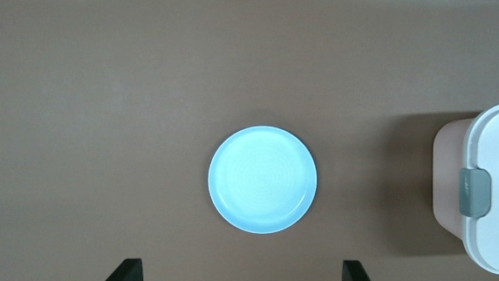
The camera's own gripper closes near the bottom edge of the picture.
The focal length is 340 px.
Q1. Tell me the distance between the camera and the light blue plate seen at <262, 173>.
A1. 59.0 centimetres.

Q2. Follow the gripper's pointing line: does it get within 3.7 centimetres of the light blue plate seen at <262, 173>?
A2. Yes.

